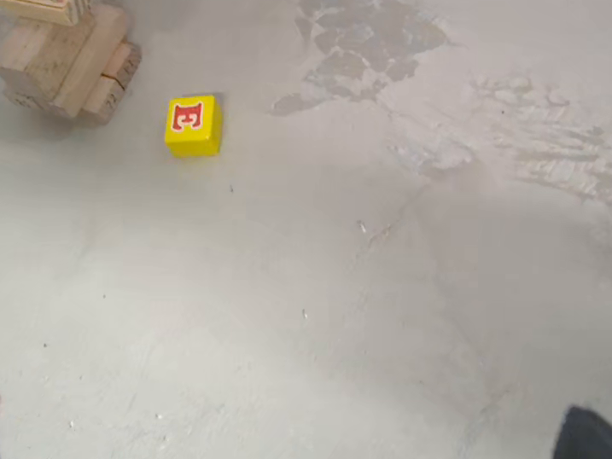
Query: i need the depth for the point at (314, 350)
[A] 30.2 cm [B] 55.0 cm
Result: [A] 30.2 cm
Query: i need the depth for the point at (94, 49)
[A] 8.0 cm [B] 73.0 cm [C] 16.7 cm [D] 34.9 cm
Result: [D] 34.9 cm
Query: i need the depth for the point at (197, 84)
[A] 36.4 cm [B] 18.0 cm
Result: [A] 36.4 cm
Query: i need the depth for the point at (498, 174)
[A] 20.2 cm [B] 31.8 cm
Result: [B] 31.8 cm
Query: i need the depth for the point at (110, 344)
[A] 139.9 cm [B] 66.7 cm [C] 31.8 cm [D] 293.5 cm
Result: [C] 31.8 cm
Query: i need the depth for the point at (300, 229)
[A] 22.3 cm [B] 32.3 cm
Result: [B] 32.3 cm
